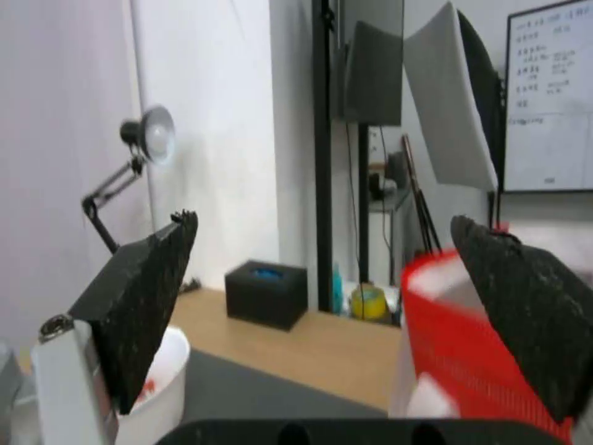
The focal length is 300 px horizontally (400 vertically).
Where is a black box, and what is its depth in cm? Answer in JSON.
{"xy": [266, 294], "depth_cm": 78.0}
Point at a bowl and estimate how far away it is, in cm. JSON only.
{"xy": [157, 411], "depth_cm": 45.7}
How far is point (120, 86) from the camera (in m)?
1.028
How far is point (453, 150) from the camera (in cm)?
165.2
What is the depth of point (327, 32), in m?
0.851
